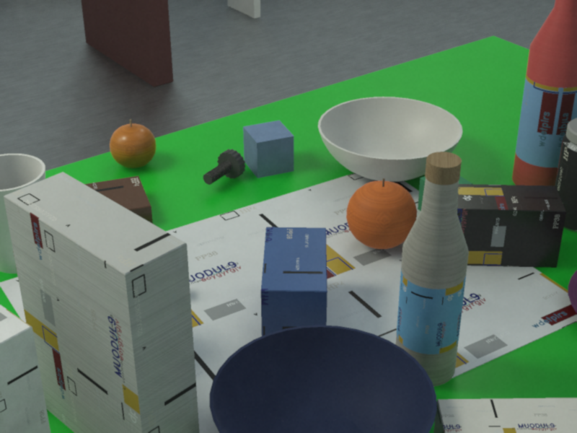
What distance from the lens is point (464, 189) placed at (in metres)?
1.096

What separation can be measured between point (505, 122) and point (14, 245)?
85.2 centimetres

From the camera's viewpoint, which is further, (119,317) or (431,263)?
(431,263)

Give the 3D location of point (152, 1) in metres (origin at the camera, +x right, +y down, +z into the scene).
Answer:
(-0.443, -0.702, 3.105)

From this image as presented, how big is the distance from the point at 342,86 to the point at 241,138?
0.244 meters

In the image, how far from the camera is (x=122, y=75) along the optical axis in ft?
10.964

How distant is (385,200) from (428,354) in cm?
23.9

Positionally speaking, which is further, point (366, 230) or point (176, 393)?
point (366, 230)

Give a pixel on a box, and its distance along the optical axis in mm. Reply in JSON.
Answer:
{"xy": [511, 224], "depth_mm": 1066}

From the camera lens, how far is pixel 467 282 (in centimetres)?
106.8

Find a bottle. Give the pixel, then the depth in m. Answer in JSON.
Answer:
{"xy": [434, 273], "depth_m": 0.851}

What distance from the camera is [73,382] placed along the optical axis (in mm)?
823

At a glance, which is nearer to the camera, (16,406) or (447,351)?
(16,406)

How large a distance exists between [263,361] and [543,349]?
0.294 m

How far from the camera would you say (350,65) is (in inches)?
134.62

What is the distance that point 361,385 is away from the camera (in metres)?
0.890

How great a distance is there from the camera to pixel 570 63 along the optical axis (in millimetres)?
1146

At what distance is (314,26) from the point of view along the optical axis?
3766 mm

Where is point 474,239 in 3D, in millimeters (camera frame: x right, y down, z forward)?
(210, 26, 1077)
